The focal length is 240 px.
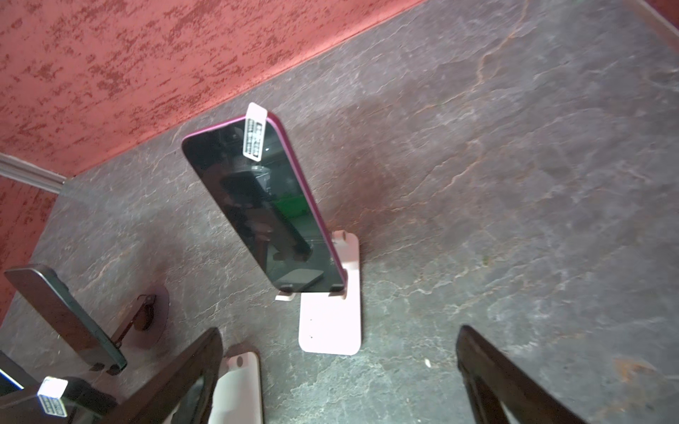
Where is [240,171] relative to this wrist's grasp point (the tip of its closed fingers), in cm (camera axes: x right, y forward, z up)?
(-5.7, 5.3, 7.0)

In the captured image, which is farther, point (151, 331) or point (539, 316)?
point (151, 331)

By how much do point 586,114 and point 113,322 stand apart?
0.651m

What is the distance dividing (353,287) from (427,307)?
70 millimetres

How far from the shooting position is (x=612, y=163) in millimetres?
204

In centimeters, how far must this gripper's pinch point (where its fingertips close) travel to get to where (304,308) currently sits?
17.1

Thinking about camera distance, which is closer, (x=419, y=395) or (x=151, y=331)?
(x=419, y=395)

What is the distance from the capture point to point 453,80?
0.293 metres

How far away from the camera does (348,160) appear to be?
0.309 meters

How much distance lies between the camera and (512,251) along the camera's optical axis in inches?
8.22

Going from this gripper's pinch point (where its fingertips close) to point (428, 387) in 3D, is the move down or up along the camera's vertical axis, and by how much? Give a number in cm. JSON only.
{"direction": "down", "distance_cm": 9.0}

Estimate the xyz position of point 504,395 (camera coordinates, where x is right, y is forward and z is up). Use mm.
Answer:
(48, 68, -51)

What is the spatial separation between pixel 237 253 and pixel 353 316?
0.182 meters

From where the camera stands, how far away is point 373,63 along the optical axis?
14.01 inches

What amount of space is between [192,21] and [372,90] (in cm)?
30.8

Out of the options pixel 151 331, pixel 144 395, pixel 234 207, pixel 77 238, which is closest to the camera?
pixel 144 395

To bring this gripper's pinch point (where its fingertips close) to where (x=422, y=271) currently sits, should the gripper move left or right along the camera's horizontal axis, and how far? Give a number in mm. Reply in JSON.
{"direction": "right", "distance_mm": 85}

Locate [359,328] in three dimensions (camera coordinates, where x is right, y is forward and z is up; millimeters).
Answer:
(23, 226, -109)

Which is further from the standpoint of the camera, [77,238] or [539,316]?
[77,238]

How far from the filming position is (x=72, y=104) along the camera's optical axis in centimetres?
48.4

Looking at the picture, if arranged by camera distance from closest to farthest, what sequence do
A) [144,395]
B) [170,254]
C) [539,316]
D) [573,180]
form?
[144,395] < [539,316] < [573,180] < [170,254]

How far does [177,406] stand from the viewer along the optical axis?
7.3cm

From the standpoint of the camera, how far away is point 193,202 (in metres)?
0.402

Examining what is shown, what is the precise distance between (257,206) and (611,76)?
1.128 feet

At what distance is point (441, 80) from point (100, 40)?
536 mm

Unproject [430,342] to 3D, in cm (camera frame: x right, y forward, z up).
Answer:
(8.3, 20.8, -11.2)

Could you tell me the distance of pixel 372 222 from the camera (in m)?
0.266
